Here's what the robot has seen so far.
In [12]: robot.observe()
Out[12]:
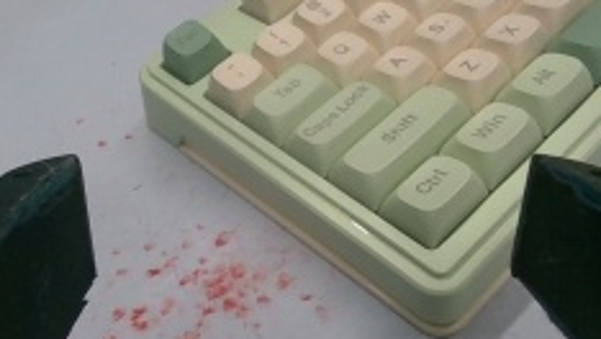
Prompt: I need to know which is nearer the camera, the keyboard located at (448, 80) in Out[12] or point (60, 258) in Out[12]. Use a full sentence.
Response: The keyboard located at (448, 80) in Out[12] and point (60, 258) in Out[12] differ in depth, and the closer of them is point (60, 258) in Out[12].

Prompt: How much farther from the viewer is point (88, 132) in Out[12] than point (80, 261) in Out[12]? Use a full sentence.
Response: Point (88, 132) in Out[12] sits deeper in the scene than point (80, 261) in Out[12], by 14.3 cm.

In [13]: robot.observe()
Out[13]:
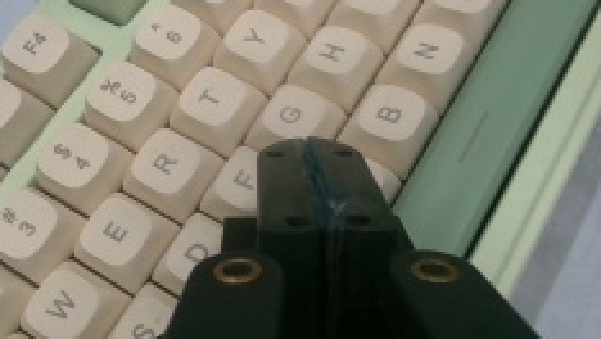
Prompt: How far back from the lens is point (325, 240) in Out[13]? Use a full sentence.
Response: The z-distance from the camera to point (325, 240) in Out[13] is 8.5 cm.

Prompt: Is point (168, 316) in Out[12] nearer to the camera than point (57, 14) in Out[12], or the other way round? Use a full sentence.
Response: The nearer to the camera, of point (57, 14) in Out[12] and point (168, 316) in Out[12], is point (168, 316) in Out[12].

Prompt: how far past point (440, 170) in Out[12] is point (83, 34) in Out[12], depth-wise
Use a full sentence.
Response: Point (83, 34) in Out[12] sits deeper in the scene than point (440, 170) in Out[12], by 15.5 cm.

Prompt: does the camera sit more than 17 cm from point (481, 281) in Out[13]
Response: No

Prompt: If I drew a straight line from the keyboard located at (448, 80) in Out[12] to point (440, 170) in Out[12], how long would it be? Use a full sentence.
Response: The straight-line distance between the keyboard located at (448, 80) in Out[12] and point (440, 170) in Out[12] is 3.4 cm.

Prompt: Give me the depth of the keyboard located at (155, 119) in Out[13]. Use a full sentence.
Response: The depth of the keyboard located at (155, 119) in Out[13] is 13.1 cm.

